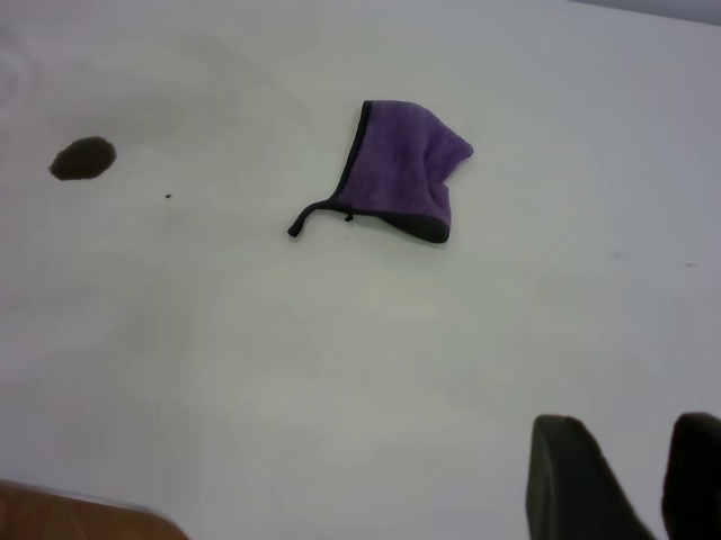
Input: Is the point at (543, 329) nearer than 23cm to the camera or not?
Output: no
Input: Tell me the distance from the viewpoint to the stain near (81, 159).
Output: 58.1cm
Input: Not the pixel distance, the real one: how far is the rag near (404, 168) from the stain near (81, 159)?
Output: 27.2cm
